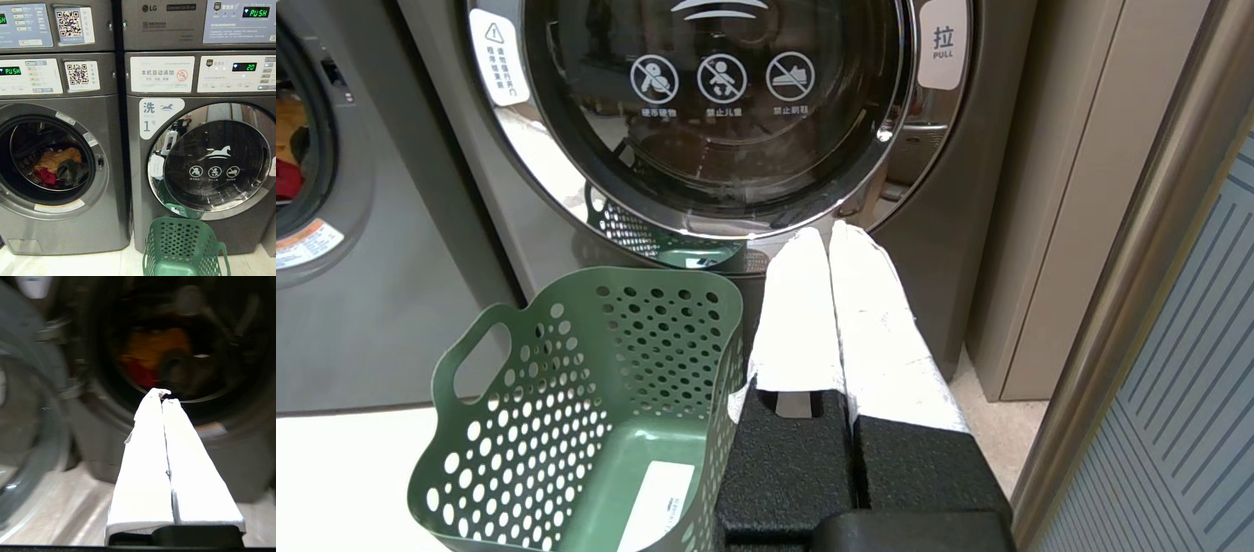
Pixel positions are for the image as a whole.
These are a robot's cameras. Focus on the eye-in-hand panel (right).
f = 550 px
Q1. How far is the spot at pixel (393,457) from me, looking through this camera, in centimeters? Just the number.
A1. 91.8

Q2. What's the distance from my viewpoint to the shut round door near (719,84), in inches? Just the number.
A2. 23.8

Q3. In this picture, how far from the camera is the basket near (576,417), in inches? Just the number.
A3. 32.1

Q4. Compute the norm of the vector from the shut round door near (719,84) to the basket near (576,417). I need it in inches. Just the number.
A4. 20.2

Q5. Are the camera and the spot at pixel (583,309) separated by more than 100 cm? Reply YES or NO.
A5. NO.

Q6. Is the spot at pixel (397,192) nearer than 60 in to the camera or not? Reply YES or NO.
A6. YES.

